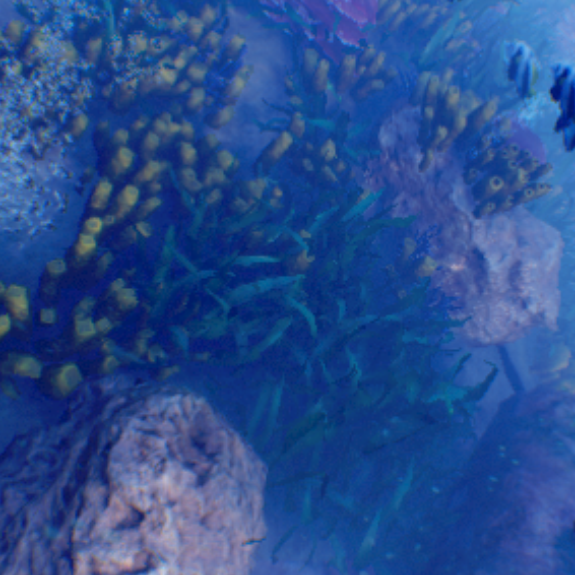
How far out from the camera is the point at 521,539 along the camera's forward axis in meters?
4.92

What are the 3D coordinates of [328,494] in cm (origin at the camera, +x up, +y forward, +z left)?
(-172, 543, -37)

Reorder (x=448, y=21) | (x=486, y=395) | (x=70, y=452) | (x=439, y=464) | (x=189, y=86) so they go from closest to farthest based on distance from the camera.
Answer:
(x=70, y=452), (x=439, y=464), (x=189, y=86), (x=486, y=395), (x=448, y=21)

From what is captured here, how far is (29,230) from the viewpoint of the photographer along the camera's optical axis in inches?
208

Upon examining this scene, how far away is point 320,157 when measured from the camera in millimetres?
6870

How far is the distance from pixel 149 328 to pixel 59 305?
0.66 m

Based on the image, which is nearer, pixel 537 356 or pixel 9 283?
pixel 9 283

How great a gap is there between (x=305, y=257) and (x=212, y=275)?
923 millimetres

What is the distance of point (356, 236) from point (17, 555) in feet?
12.1

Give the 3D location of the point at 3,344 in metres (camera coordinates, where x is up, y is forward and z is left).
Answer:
(-0.36, 4.48, 1.80)

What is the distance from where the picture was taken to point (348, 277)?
6326 millimetres

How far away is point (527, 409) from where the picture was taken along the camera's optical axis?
22.4ft

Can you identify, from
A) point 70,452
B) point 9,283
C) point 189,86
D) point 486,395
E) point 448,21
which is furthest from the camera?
point 448,21

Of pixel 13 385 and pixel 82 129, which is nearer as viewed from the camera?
pixel 13 385

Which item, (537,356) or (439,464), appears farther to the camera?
(537,356)

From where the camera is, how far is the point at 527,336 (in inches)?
352

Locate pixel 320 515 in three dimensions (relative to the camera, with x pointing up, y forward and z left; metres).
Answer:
(-1.79, 5.14, -0.28)

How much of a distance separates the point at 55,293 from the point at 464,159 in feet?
15.8

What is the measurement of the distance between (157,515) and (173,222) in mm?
3293

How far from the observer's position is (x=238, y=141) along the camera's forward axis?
7.02m

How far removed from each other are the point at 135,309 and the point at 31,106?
178 centimetres

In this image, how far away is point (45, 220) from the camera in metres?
5.39

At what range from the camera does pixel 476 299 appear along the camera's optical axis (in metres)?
7.37
